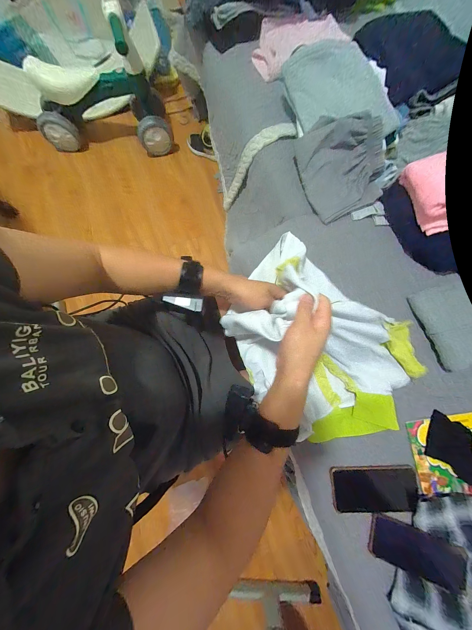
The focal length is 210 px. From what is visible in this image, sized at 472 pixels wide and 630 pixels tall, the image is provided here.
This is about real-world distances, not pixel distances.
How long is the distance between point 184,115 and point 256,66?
677 mm

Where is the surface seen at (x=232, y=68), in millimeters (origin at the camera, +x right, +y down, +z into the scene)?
(-10, -814, 697)

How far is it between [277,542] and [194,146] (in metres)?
1.723

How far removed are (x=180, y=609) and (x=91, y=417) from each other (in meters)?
0.187

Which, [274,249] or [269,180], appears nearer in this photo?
[274,249]

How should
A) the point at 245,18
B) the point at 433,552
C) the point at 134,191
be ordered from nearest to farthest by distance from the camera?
1. the point at 433,552
2. the point at 245,18
3. the point at 134,191

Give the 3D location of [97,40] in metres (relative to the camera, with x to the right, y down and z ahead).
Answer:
(-0.692, -1.372, 1.053)

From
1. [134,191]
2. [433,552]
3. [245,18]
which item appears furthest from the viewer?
[134,191]

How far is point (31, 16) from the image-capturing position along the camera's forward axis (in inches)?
38.54

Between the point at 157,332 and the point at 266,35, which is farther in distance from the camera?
the point at 266,35

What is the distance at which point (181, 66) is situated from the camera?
85.9cm

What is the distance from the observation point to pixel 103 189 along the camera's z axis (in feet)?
3.609

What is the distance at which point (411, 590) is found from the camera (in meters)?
0.384

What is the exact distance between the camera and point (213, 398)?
0.447 meters

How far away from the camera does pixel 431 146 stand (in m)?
0.534

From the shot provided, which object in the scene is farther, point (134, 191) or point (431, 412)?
point (134, 191)

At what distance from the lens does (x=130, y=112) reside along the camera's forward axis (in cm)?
112.3

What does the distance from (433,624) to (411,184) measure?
833 mm

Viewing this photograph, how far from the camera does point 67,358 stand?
0.697ft

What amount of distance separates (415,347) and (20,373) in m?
0.633

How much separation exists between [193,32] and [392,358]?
45.48 inches

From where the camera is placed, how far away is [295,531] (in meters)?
0.747

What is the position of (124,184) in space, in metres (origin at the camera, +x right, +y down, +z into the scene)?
(-0.570, -0.669, 1.079)
